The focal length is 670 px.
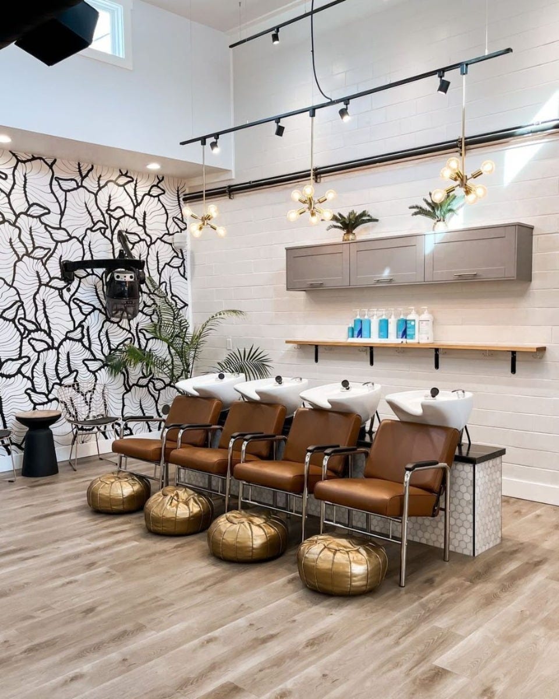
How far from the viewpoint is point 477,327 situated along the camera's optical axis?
5523mm

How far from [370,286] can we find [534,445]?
194 cm

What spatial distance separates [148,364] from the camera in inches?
278

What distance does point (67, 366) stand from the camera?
684 centimetres

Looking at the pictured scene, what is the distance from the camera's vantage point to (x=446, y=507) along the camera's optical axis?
394 centimetres

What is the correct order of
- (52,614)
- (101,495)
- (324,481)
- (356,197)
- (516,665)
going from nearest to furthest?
(516,665)
(52,614)
(324,481)
(101,495)
(356,197)

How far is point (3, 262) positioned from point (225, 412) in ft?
8.62

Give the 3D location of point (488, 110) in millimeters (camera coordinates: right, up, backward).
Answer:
(1682, 1926, -5418)

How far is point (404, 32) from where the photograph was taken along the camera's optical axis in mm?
5910

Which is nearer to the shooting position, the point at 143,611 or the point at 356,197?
the point at 143,611

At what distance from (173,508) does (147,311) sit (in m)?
3.58

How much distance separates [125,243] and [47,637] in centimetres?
465

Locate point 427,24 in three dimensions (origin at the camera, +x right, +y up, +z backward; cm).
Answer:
(127, 278, -577)

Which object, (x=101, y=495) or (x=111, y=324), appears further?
(x=111, y=324)

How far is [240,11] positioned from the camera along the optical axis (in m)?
6.88

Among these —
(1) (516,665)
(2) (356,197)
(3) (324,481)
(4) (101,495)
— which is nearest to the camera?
(1) (516,665)

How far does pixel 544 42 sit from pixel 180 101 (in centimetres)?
354

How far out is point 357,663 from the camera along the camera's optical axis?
2.84 m

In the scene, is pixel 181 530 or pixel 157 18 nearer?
pixel 181 530

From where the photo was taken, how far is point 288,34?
6.84 meters

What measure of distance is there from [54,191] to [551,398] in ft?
16.3

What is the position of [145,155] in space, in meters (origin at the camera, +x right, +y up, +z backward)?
(-1.34, 1.93, -6.70)

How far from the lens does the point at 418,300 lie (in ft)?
19.4
